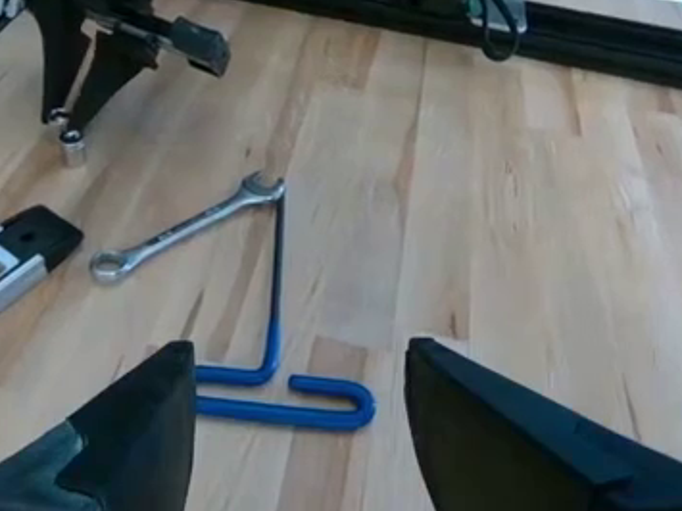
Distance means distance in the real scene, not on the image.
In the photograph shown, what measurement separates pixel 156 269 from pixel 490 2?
1.345 ft

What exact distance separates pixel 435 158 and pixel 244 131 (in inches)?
5.67

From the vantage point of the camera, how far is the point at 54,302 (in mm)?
332

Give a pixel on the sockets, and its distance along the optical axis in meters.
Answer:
(75,145), 0.399 meters

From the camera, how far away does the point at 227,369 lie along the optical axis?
0.321 metres

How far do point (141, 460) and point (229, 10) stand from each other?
57.9 cm

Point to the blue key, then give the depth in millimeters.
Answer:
[292, 415], 312 millimeters

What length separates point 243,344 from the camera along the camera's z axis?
1.117ft

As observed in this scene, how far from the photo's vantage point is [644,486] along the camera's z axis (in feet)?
0.205

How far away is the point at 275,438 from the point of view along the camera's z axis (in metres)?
0.308

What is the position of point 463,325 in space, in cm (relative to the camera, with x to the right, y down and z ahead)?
(7.0, 4.1, 38.0)

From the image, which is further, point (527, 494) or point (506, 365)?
point (506, 365)

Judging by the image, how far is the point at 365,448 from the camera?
31.5cm

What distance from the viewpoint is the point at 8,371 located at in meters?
0.299

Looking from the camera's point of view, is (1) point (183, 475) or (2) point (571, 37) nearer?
(1) point (183, 475)

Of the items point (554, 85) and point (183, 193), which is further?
point (554, 85)

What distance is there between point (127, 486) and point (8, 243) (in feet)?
1.061

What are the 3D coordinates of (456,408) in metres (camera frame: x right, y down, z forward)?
(0.015, 0.021, 0.087)

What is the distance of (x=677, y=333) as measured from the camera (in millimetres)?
410
